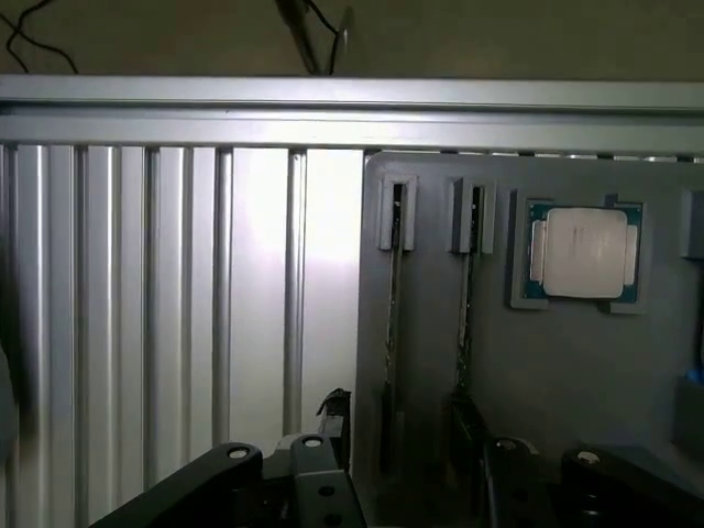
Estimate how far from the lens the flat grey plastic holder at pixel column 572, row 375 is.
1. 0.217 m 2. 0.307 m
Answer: 1.
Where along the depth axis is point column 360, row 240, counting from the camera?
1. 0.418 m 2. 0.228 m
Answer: 2.
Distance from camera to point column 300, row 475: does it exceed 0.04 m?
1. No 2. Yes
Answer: 2.
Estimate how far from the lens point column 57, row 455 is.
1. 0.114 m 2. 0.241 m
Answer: 2.
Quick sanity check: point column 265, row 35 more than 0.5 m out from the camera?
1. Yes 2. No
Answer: 1.
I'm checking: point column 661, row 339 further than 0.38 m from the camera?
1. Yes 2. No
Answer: 2.
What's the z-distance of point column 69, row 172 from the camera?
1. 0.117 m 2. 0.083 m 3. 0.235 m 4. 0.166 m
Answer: 3.
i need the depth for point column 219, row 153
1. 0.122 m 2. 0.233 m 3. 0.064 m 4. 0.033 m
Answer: 2.
